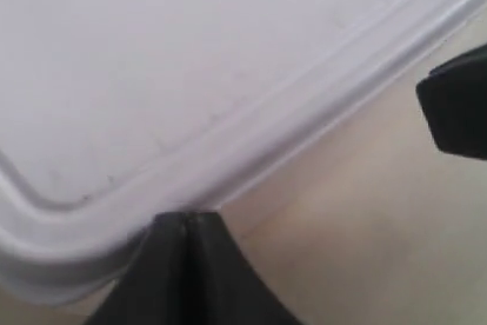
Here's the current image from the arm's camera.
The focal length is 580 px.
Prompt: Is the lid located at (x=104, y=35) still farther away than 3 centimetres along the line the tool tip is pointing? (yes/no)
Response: Yes

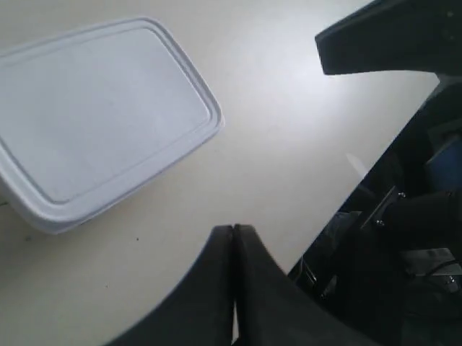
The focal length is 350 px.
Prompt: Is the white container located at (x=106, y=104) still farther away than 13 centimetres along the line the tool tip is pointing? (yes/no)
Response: Yes

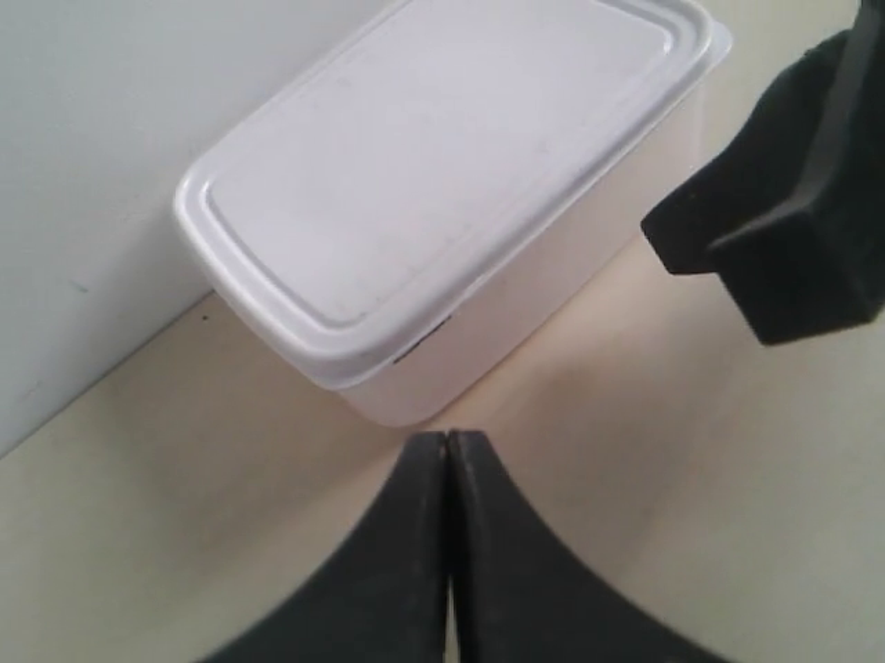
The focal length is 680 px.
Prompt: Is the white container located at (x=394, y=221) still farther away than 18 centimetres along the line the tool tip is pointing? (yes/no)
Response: No

